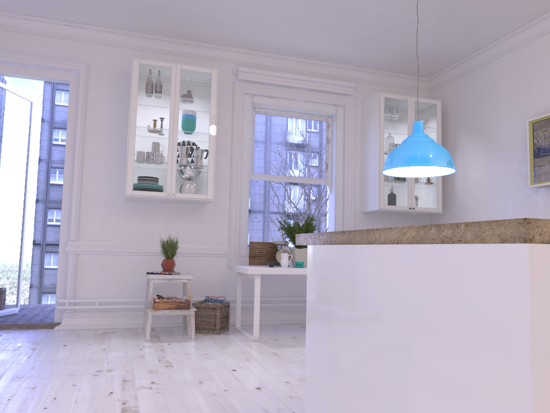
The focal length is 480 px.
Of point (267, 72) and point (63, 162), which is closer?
point (267, 72)

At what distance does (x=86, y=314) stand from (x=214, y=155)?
1.94 metres

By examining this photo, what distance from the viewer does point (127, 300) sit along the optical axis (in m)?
4.59

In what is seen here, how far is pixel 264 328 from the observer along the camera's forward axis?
474 cm

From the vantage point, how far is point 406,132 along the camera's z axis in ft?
17.5

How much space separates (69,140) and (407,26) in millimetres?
3454

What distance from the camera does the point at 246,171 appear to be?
517 cm

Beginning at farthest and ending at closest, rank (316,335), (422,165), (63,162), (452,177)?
1. (63,162)
2. (452,177)
3. (422,165)
4. (316,335)

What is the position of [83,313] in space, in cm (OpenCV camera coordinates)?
(-182, 102, 452)

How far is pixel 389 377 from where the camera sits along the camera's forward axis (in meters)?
1.23

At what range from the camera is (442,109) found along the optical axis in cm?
568

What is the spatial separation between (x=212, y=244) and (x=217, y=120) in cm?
132

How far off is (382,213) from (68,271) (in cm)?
344

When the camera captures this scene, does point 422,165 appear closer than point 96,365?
No

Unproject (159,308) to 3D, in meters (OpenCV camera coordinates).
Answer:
(-0.96, 0.85, 3.98)

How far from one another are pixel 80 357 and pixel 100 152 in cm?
212

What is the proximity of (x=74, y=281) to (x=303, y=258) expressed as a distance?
7.16 feet

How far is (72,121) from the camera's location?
4673 mm

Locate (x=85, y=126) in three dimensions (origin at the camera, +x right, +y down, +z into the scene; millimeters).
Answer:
(-1853, -781, 4663)

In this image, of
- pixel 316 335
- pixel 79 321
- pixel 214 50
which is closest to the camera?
pixel 316 335

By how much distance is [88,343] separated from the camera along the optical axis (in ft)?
12.5

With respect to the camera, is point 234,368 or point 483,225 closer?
point 483,225

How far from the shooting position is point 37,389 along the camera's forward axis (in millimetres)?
2559
